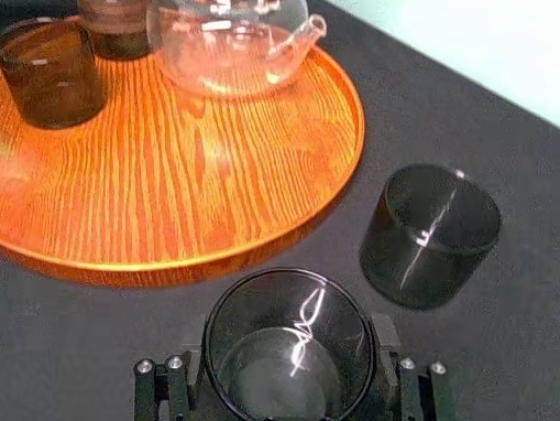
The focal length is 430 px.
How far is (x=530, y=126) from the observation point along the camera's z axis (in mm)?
391

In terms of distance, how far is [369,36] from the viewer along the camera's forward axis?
1.597 feet

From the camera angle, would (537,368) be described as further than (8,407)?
Yes

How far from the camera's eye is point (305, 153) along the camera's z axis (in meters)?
0.335

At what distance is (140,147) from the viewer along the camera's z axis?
0.327 meters

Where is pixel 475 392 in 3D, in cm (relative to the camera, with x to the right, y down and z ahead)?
(10.1, 9.4, 22.7)

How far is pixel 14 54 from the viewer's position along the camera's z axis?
0.320 m

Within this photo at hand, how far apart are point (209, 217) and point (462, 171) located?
0.663ft

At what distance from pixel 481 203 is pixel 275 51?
192 mm

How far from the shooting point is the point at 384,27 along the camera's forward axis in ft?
1.650

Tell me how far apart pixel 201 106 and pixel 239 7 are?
0.281ft

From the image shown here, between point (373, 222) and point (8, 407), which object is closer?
point (8, 407)

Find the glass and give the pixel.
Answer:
(291, 342)

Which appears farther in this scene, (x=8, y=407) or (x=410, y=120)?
(x=410, y=120)

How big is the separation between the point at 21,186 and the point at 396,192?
247 mm

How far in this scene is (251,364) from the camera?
19.7cm

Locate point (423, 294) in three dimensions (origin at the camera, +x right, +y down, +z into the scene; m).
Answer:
(0.080, 0.047, 0.244)

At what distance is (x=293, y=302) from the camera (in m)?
0.199
